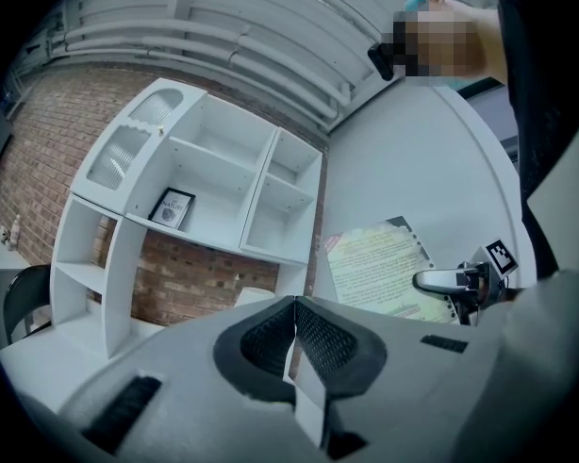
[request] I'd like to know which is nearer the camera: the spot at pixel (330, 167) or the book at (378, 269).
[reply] Closer: the book at (378, 269)
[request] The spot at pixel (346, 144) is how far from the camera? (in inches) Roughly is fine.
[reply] Around 43 in.
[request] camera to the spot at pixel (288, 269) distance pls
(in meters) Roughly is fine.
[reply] Somewhere near 0.71 m.
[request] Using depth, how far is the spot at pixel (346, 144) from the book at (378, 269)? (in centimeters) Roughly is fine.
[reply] 129 cm or so.
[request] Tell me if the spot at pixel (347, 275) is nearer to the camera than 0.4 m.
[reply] yes
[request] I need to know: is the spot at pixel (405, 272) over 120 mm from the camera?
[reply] yes
